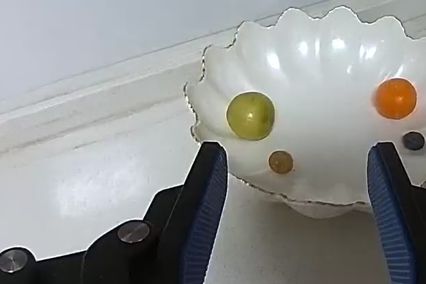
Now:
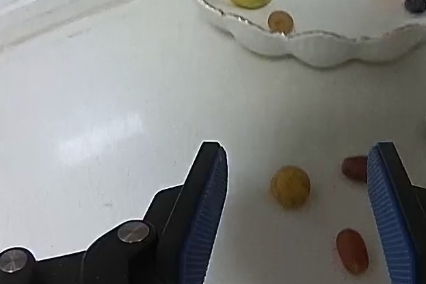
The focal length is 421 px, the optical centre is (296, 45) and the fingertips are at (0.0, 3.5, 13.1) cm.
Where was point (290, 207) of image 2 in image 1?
out of view
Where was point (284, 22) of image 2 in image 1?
[284, 163]
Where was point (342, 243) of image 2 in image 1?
out of view
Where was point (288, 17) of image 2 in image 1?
[288, 157]
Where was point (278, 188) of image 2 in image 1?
out of view
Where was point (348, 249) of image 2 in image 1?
out of view
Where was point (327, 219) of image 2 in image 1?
out of view
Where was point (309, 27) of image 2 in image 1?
[308, 169]
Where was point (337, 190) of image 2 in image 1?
out of view
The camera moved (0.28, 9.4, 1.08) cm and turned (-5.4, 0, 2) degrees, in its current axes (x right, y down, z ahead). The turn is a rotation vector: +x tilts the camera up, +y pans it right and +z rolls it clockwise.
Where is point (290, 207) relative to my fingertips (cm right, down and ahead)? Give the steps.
Same point in image 1: out of view, so can't triangulate
Depth by eye ~ 26.3 cm
Right of the camera ~ -0.4 cm
Down from the camera ~ 10.6 cm
Offset = (right, down, depth) - fingertips = (-0.4, 10.6, 26.3) - (0.0, 3.5, 13.1) = (-0.4, 7.1, 13.2) cm
Between the fingers? no
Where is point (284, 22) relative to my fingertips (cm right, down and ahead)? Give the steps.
Same point in image 1: (284, 163)
Lens distortion: small
Corrected for the turn = (284, 163) rotated by (5.4, 0, -2) degrees = (288, 122)
Shift in y = 122 - 22 = 100 px
Pixels from centre = 122 - 45 = 77 px
Depth = (focal length * move down - pixels from centre * move ahead) / shift = (421 * 9.4 - 77 * 1.08) / 100 = (3957.4 - 83.16) / 100 = 3874.24 / 100 = 38.7 cm
Right of the camera = (x - centre x) * depth / focal length = (284 - 296) * 38.7 / 421 = -1.1 cm
Down from the camera = (y - centre y) * depth / focal length = (22 - 45) * 38.7 / 421 = -2.1 cm
Offset = (right, down, depth) - fingertips = (-1.1, -2.1, 38.7) - (0.0, 3.5, 13.1) = (-1.1, -5.6, 25.6) cm
Between the fingers? no
